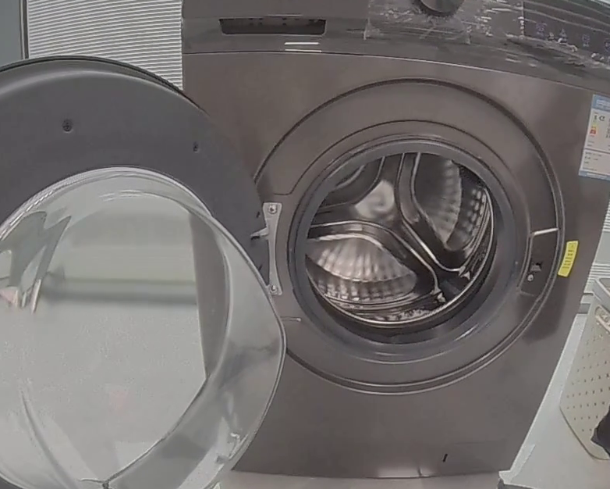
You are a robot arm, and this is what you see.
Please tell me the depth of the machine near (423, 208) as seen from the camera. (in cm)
81.5 centimetres from the camera.
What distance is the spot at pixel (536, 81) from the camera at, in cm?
44.6 centimetres or so.
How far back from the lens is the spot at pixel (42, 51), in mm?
Roughly 1111 millimetres from the viewpoint.
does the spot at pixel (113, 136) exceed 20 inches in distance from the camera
No
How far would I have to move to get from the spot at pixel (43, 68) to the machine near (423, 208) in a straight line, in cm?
Roughly 71.6 centimetres in a straight line.
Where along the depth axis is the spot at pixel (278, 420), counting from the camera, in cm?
Roughly 63.3 centimetres.
